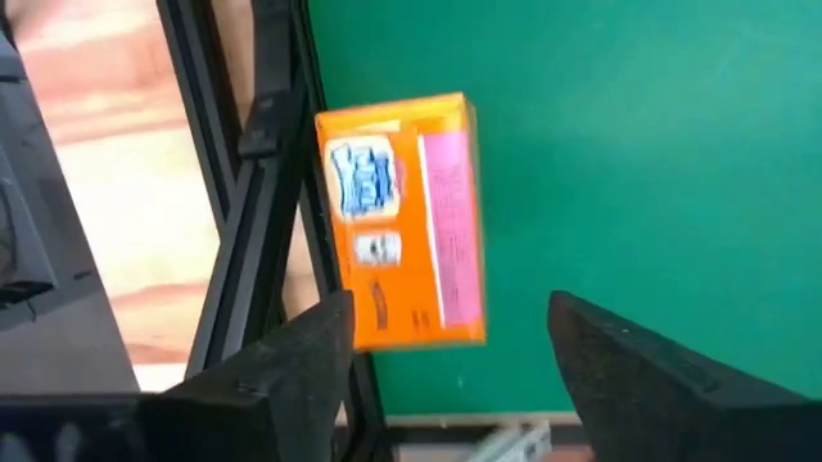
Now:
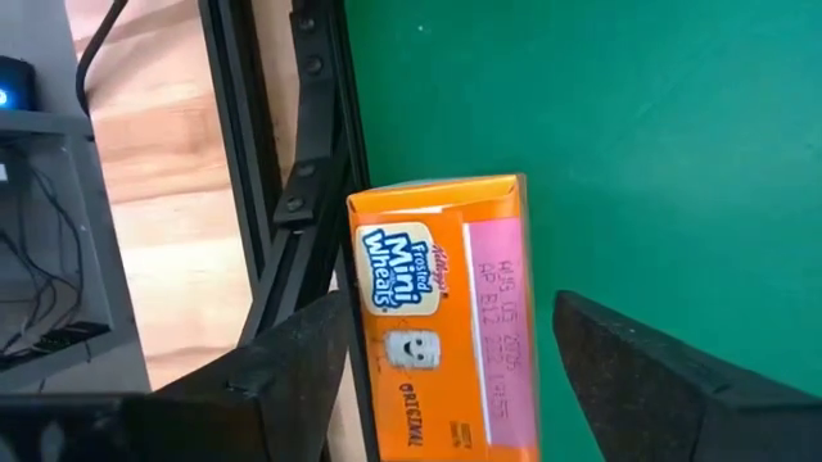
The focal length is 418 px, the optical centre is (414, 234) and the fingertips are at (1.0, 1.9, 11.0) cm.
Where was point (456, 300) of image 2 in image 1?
[414, 203]
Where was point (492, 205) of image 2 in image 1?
[443, 121]
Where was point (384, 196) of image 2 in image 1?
[348, 114]
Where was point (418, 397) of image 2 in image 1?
[383, 289]
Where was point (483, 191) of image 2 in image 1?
[435, 108]
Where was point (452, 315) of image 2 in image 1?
[411, 216]
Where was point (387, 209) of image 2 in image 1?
[351, 126]
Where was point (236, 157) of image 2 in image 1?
[191, 91]
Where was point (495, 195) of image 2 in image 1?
[445, 112]
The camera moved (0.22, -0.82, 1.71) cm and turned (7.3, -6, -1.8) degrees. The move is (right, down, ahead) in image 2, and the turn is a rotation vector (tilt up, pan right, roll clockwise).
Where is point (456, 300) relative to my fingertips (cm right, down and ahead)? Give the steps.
Same point in image 1: (414, 203)
Lens distortion: small
With the camera's turn undone = (414, 203) rotated by (-7.3, 6, 1.8) degrees = (458, 257)
Disparity in y = 257 - 300 = -43 px
Pixels from centre = 257 - 234 = 23 px
Depth = (focal length * move down - pixels from centre * move ahead) / disparity = (418 * (-0.82) - 23 * 1.71) / (-43) = (-342.76 - 39.33) / (-43) = -382.09 / (-43) = 8.9 cm
Right of the camera = (x - centre x) * depth / focal length = (456 - 414) * 8.9 / 418 = 0.9 cm
Down from the camera = (y - centre y) * depth / focal length = (300 - 234) * 8.9 / 418 = 1.4 cm
From the fingertips = (right, down, depth) - fingertips = (0.9, 1.4, 8.9) - (1.0, 1.9, 11.0) = (-0.1, -0.5, -2.1) cm
Would the fingertips close on that exact spot? maybe
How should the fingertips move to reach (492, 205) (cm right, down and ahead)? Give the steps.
Same point in image 1: (443, 121)
Lens distortion: small
With the camera's turn undone = (443, 121) rotated by (-7.3, 6, 1.8) degrees = (489, 177)
Disparity in y = 177 - 205 = -28 px
Pixels from centre = 177 - 234 = -57 px
Depth = (focal length * move down - pixels from centre * move ahead) / disparity = (418 * (-0.82) - (-57) * 1.71) / (-28) = (-342.76 - (-97.47)) / (-28) = -245.29 / (-28) = 8.8 cm
Right of the camera = (x - centre x) * depth / focal length = (492 - 414) * 8.8 / 418 = 1.6 cm
Down from the camera = (y - centre y) * depth / focal length = (205 - 234) * 8.8 / 418 = -0.6 cm
From the fingertips = (right, down, depth) - fingertips = (1.6, -0.6, 8.8) - (1.0, 1.9, 11.0) = (0.6, -2.5, -2.2) cm
Would the fingertips close on that exact spot? no
